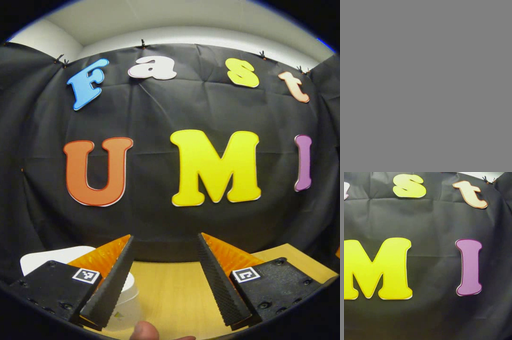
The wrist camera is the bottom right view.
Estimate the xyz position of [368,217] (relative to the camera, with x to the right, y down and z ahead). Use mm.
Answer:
(-278, -241, 636)

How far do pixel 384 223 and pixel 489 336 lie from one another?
94.1cm

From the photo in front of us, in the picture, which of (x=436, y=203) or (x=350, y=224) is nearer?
(x=350, y=224)

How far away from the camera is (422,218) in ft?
2.329

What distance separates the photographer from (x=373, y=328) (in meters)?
0.505

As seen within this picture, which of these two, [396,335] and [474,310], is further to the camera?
[474,310]

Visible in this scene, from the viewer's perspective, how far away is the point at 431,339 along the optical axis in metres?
0.583

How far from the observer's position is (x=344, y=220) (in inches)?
23.23

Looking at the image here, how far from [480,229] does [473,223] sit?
5.3 cm

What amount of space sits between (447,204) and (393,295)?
2.211ft

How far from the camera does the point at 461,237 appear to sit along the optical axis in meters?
0.720

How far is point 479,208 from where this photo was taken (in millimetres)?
860

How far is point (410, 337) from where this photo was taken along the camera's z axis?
0.553m

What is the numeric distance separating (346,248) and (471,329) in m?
0.805

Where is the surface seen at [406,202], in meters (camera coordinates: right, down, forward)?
(-0.093, -0.352, 0.733)

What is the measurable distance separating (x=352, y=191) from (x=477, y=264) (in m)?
0.818

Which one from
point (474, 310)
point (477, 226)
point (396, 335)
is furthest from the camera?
point (477, 226)

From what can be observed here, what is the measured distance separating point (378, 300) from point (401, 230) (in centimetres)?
38.3

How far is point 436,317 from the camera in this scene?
23.29 inches

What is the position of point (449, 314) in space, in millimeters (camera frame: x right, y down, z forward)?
(124, 309, 612)

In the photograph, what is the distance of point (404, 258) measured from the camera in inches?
23.58

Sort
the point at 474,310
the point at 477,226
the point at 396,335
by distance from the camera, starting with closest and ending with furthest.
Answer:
the point at 396,335 → the point at 474,310 → the point at 477,226

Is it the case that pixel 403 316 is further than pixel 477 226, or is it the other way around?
pixel 477 226
